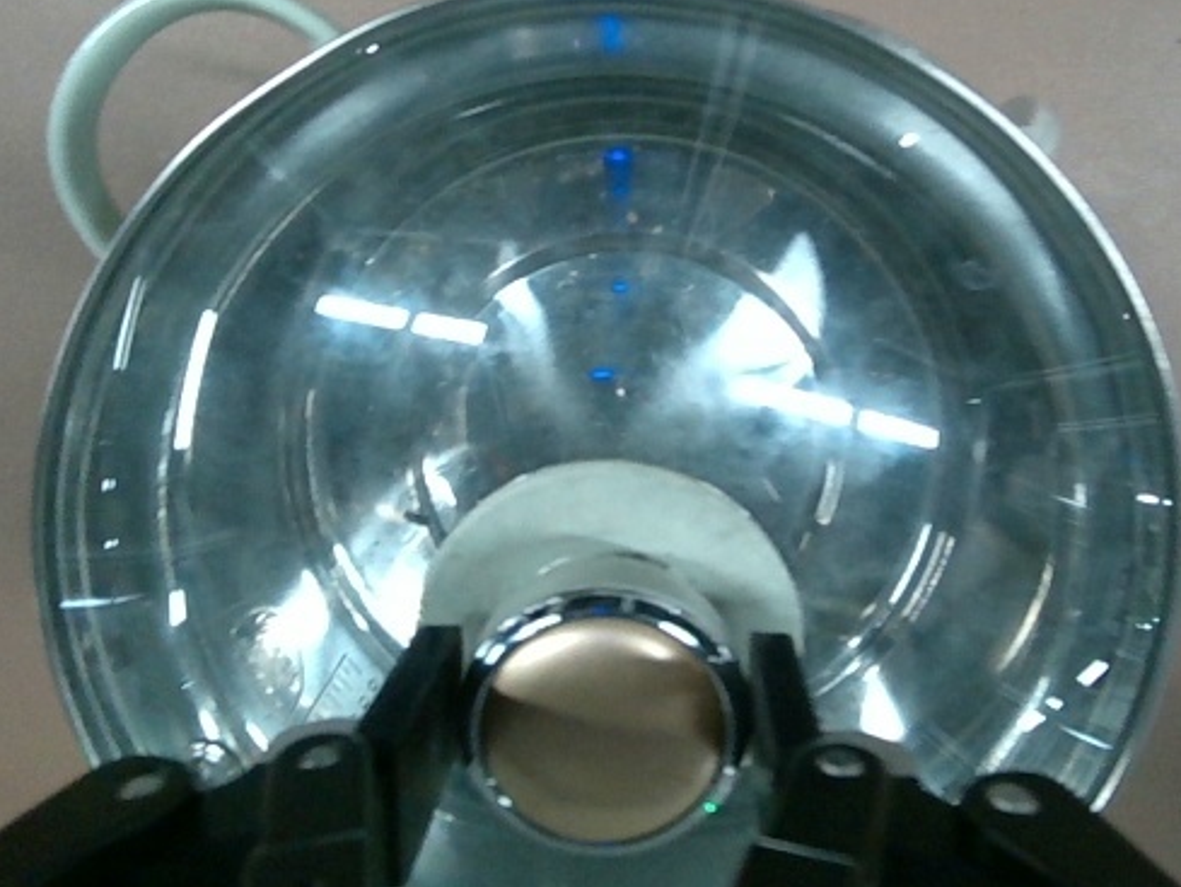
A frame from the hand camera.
Question: How much is the width of the tan knob?
Answer: about 3.8 centimetres

Question: How far is the lid from me, looking through this camera?
Answer: about 23.7 centimetres

Question: Depth of the tan knob from the viewer?
Answer: about 13.5 centimetres

